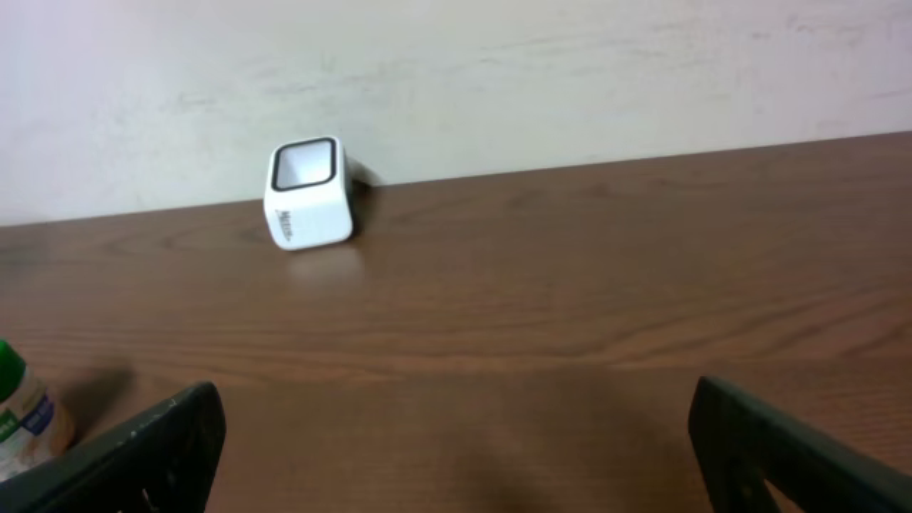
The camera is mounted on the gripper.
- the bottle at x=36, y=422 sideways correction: left: 0.28 meters
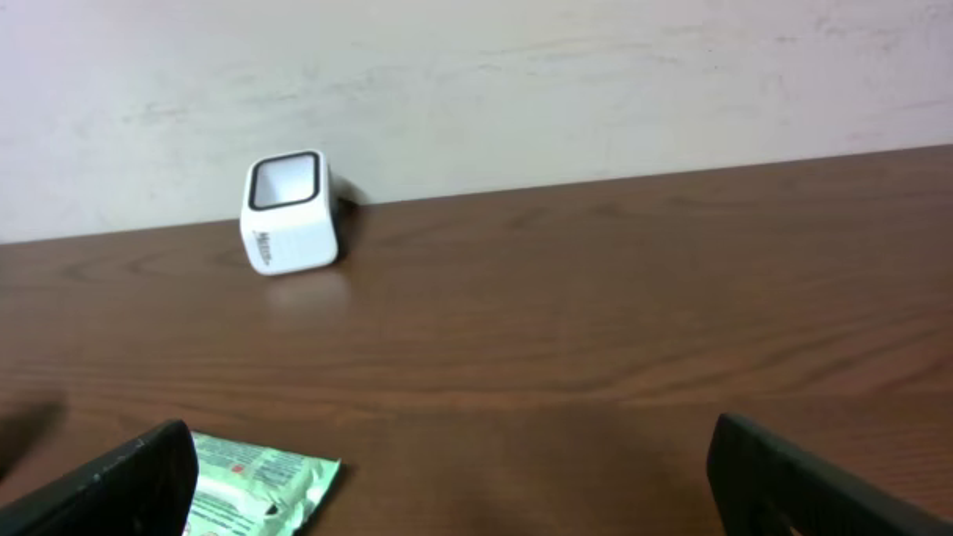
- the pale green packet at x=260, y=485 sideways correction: left: 0.10 meters
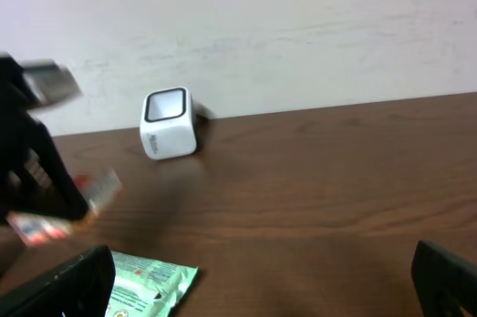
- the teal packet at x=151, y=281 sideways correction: left: 0.10 meters
